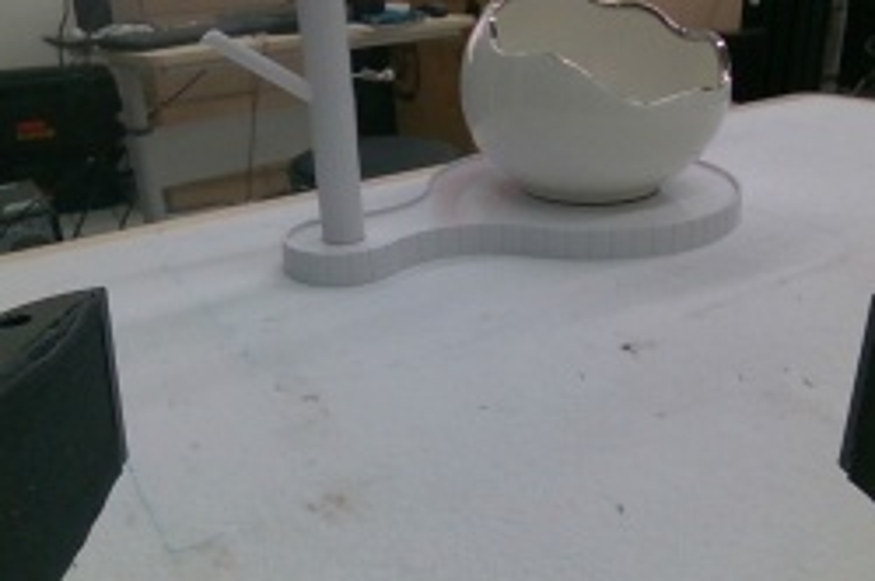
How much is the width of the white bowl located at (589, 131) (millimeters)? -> 123 mm
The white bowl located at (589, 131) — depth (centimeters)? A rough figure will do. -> 35 cm
